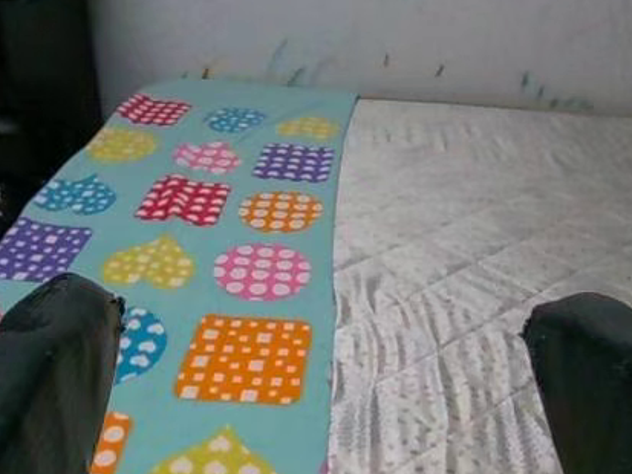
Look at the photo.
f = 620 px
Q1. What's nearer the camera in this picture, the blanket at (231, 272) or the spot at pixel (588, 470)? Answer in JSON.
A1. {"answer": "spot at pixel (588, 470)"}

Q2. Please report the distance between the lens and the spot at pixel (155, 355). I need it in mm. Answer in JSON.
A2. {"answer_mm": 674}

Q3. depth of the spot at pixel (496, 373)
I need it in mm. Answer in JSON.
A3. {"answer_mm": 678}

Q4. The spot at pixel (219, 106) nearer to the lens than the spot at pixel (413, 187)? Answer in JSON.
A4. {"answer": false}

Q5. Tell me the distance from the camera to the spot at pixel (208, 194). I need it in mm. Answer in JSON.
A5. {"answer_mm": 988}

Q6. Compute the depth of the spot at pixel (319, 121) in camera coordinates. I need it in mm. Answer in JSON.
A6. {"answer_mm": 1276}

